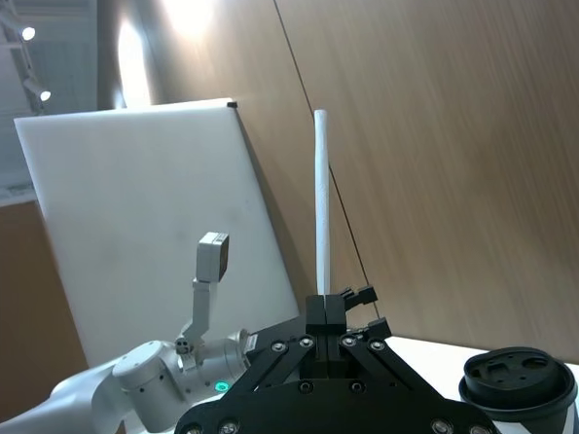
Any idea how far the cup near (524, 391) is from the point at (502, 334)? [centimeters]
30.5
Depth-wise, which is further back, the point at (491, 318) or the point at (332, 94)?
point at (332, 94)
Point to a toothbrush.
Toothbrush not found.
